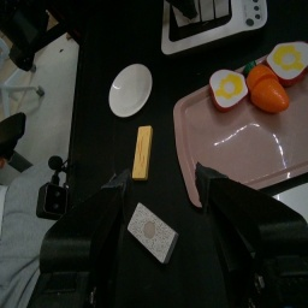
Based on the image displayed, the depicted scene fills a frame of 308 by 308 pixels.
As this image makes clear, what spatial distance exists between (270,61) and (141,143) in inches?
9.18

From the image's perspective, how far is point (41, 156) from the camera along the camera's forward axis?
1.511 m

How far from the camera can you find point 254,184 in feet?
0.860

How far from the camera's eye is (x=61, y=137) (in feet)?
4.863

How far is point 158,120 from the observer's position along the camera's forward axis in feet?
1.209

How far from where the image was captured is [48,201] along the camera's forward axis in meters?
0.350

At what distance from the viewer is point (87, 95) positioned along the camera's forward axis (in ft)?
1.565

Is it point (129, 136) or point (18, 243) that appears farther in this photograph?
point (18, 243)

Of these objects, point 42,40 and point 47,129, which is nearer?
point 42,40

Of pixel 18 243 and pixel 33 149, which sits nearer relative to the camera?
pixel 18 243

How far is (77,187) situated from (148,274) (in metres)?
0.205

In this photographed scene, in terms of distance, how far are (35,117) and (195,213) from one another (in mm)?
1864

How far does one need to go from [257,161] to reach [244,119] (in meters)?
0.056

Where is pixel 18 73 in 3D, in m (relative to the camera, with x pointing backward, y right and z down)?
(-1.957, -1.427, -0.630)

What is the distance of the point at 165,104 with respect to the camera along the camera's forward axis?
1.229ft

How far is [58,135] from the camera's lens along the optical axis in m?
1.509

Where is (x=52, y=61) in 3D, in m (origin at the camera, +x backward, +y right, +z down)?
(-1.922, -1.054, -0.701)
